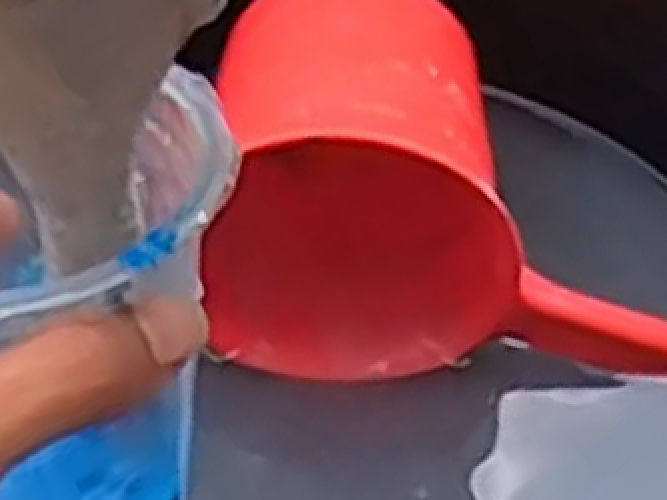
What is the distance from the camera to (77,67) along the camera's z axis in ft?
0.862

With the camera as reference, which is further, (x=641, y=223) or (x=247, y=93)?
(x=641, y=223)

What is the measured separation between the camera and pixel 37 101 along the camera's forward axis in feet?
0.868

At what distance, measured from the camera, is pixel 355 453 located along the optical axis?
62.9cm

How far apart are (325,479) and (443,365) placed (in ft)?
0.230

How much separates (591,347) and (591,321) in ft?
0.047

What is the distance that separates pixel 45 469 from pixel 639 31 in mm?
419

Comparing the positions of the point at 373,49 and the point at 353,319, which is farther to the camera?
the point at 353,319

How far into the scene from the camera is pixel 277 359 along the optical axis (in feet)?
2.144

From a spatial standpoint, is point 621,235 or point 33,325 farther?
point 621,235

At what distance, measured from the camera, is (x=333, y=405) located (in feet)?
2.119

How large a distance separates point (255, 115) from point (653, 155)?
204 millimetres

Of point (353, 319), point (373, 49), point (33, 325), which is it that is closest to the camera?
point (33, 325)

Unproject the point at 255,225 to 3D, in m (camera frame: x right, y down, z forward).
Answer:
(-0.037, -0.012, 0.707)

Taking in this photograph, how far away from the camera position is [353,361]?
0.653 meters

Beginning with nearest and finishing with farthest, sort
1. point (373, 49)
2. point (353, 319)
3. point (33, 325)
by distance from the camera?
point (33, 325) < point (373, 49) < point (353, 319)

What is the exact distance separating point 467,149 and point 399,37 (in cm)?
5.9

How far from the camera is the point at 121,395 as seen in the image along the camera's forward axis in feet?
0.856

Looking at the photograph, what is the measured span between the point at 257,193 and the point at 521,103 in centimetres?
13.4

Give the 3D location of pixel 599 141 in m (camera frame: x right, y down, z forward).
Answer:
(0.126, -0.052, 0.695)

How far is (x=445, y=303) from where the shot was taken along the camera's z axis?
2.185 ft

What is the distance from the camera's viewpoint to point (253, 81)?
0.610 meters

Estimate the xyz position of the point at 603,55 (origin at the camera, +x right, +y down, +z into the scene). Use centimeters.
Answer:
(12.5, -9.0, 68.1)
